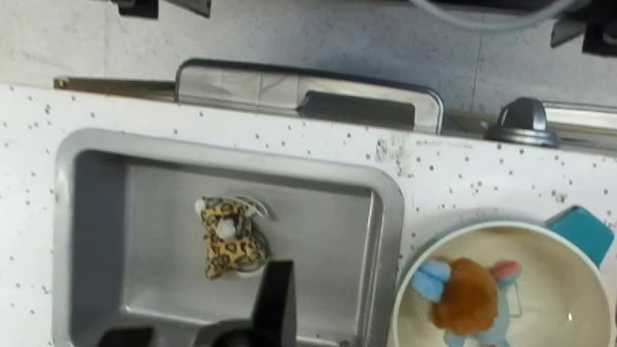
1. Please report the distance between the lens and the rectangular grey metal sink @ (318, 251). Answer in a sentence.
The rectangular grey metal sink @ (318, 251) has a depth from the camera of 49.2 centimetres.
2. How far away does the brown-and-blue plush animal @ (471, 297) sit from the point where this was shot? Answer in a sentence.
Measured from the camera, the brown-and-blue plush animal @ (471, 297) is 36.3 centimetres away.
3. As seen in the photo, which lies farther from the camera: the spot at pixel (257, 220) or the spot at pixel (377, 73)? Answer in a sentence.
Of the spot at pixel (257, 220) and the spot at pixel (377, 73), the one with the larger depth is the spot at pixel (377, 73).
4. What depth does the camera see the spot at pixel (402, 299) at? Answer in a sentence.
From the lens, the spot at pixel (402, 299) is about 36.4 centimetres away.
